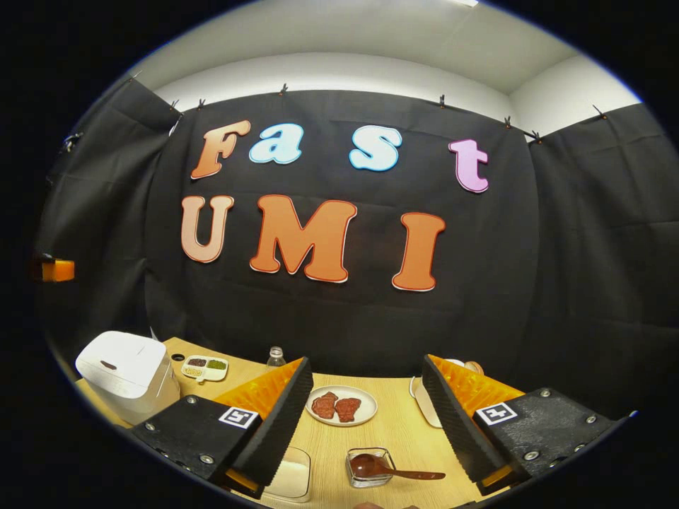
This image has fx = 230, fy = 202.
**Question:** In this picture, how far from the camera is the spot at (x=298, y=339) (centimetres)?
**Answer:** Estimated at 77.8 centimetres.

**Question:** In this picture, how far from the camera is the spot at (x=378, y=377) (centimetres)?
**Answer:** Estimated at 76.4 centimetres.

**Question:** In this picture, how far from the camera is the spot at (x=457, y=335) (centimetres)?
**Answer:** Estimated at 75.1 centimetres.

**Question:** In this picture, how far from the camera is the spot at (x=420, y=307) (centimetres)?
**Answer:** Estimated at 76.2 centimetres.

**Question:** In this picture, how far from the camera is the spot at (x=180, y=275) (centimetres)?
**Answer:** Estimated at 85.5 centimetres.

